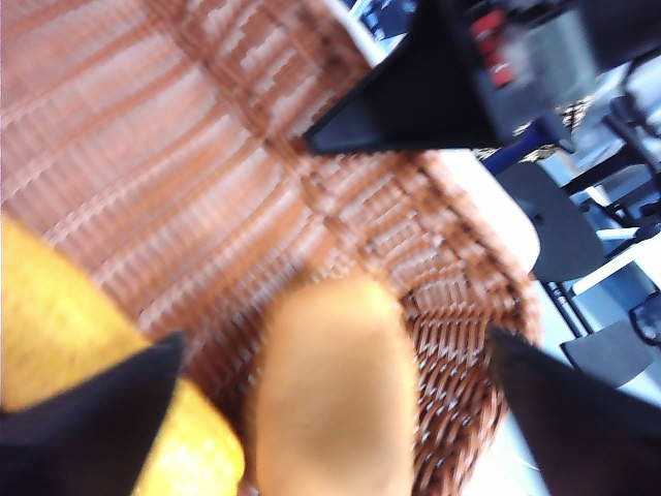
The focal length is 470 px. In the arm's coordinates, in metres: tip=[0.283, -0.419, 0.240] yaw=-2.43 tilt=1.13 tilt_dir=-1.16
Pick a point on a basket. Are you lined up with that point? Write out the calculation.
Basket: at (157, 162)
Going straight down, the gripper lands at: (263, 403)
Gap right in the picture ≈ -0.059 m
Gap up in the picture ≈ 0.109 m
Picture right, in the arm's axes = (cos(yaw), sin(yaw)) = (cos(-2.43), sin(-2.43)) = (-0.757, -0.653)
Picture up, in the arm's axes = (-sin(yaw), cos(yaw)) = (0.653, -0.757)
Move = gap right * picture right + gap up * picture up = -0.059 * (-0.757, -0.653) + 0.109 * (0.653, -0.757) = (0.116, -0.044) m
Goal = tip + move = (0.283, -0.419) + (0.116, -0.044) = (0.399, -0.463) m
Distance to move = sqrt(0.116^2 + (-0.044)^2) = 0.124 m
Lined up (within 0.02 m)? 0.124 >= 0.02, so no
